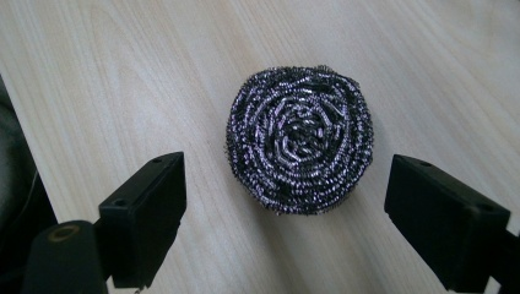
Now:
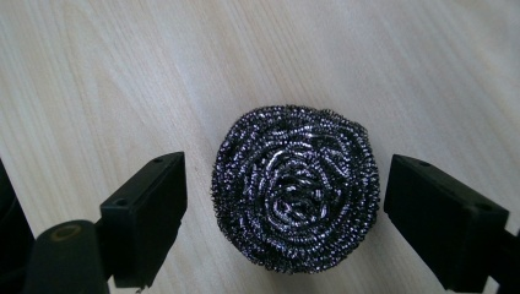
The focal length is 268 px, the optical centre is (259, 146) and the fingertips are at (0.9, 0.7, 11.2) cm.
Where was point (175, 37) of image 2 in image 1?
[189, 29]
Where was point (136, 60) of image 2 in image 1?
[154, 49]
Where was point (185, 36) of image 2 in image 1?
[197, 28]
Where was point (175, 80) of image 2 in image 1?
[189, 65]
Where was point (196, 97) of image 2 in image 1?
[208, 79]
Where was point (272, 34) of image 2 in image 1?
[273, 23]
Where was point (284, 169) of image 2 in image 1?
[290, 113]
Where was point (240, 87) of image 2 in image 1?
[247, 68]
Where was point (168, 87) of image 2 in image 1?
[182, 71]
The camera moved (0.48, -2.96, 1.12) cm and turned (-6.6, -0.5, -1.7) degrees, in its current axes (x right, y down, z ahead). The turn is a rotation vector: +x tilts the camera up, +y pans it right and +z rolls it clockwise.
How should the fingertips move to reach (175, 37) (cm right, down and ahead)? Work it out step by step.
In image 1: (189, 29)
Lens distortion: small
Without the rotation = (189, 29) rotated by (6.6, 0.5, 1.7) degrees = (192, -12)
Shift in y = -12 - 37 = -49 px
Pixels from centre = -12 - 146 = -158 px
Depth = (focal length * move down - pixels from centre * move ahead) / shift = (268 * (-2.96) - (-158) * 1.12) / (-49) = (-793.28 - (-176.96)) / (-49) = -616.32 / (-49) = 12.6 cm
Right of the camera = (x - centre x) * depth / focal length = (175 - 259) * 12.6 / 268 = -3.9 cm
Down from the camera = (y - centre y) * depth / focal length = (37 - 146) * 12.6 / 268 = -5.1 cm
From the fingertips = (right, down, depth) - fingertips = (-3.9, -5.1, 12.6) - (0.9, 0.7, 11.2) = (-4.8, -5.8, 1.4) cm
Is that point where the fingertips would close? no
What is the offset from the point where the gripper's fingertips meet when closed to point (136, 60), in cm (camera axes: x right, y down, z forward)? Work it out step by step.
In image 1: (154, 49)
Lens distortion: small
Without the rotation = (154, 49) rotated by (6.6, 0.5, 1.7) degrees = (155, 10)
Shift in y = 10 - 60 = -50 px
Pixels from centre = 10 - 146 = -136 px
Depth = (focal length * move down - pixels from centre * move ahead) / shift = (268 * (-2.96) - (-136) * 1.12) / (-50) = (-793.28 - (-152.32)) / (-50) = -640.96 / (-50) = 12.8 cm
Right of the camera = (x - centre x) * depth / focal length = (136 - 259) * 12.8 / 268 = -5.9 cm
Down from the camera = (y - centre y) * depth / focal length = (60 - 146) * 12.8 / 268 = -4.1 cm
From the fingertips = (right, down, depth) - fingertips = (-5.9, -4.1, 12.8) - (0.9, 0.7, 11.2) = (-6.8, -4.8, 1.6) cm
Is that point where the fingertips would close? no
